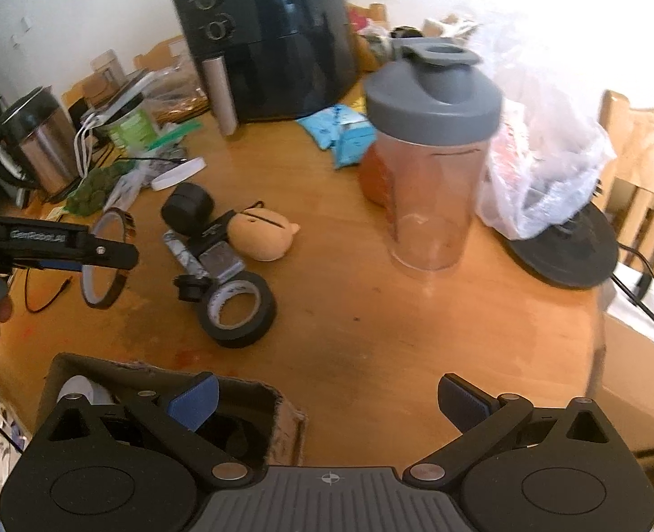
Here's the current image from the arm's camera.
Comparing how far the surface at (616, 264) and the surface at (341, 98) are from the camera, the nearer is the surface at (616, 264).
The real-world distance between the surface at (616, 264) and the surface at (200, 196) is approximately 464 millimeters.
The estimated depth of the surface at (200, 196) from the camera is 369 millimeters.
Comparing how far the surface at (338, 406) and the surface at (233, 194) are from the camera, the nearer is the surface at (338, 406).
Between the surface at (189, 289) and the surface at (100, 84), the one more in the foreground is the surface at (189, 289).
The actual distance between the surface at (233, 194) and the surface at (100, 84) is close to 367 millimeters.
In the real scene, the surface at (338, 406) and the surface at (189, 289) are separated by 179 millimeters, point to point.
